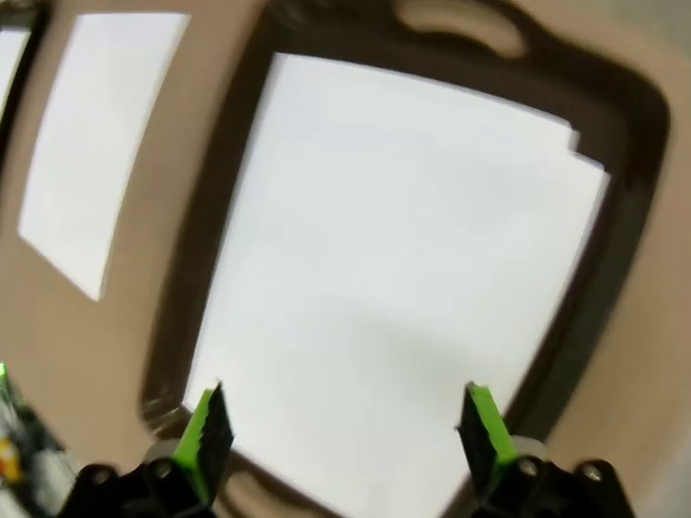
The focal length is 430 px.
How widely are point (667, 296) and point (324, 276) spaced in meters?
0.228

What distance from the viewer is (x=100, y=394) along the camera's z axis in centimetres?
39.0

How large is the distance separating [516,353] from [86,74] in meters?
0.502

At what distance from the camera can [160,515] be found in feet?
0.265

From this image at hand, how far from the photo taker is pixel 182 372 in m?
0.336

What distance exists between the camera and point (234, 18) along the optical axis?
315 mm

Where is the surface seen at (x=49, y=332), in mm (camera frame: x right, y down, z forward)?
(-358, 86, 423)

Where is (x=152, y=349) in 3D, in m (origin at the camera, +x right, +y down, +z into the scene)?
(-0.157, 0.073, 0.318)

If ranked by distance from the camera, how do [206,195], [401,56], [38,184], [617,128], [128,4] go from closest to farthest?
[617,128], [401,56], [206,195], [128,4], [38,184]

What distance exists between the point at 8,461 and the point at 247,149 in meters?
0.928

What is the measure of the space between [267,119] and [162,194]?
121 mm

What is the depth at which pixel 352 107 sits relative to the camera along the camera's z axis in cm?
27.7

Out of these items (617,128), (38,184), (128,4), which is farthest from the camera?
(38,184)

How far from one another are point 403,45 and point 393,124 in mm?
57

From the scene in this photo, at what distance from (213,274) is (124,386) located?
0.173m

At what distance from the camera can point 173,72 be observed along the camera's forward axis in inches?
13.38

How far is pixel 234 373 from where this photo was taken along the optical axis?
1.042 ft

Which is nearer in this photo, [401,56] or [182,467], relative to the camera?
[182,467]

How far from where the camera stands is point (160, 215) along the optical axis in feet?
1.140

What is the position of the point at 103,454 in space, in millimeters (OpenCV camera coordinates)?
(-277, 223, 397)

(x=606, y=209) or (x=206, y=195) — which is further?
(x=206, y=195)

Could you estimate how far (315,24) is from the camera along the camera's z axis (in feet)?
0.922

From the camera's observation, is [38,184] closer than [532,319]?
No
